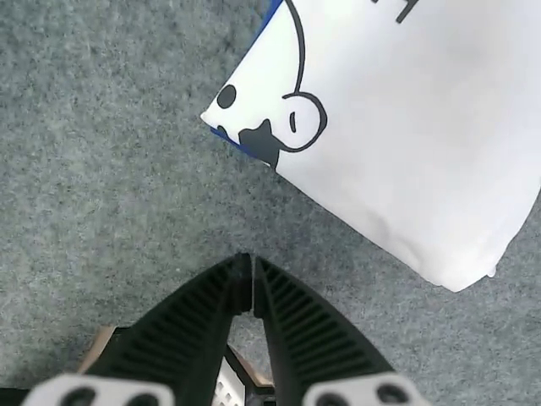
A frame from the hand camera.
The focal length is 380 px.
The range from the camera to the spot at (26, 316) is 9.9 inches.
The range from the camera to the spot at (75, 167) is 8.8 inches.
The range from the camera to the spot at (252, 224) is 9.5 inches.
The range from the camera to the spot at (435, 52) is 6.7 inches.
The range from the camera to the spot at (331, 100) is 6.9 inches.
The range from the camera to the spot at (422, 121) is 6.9 inches.
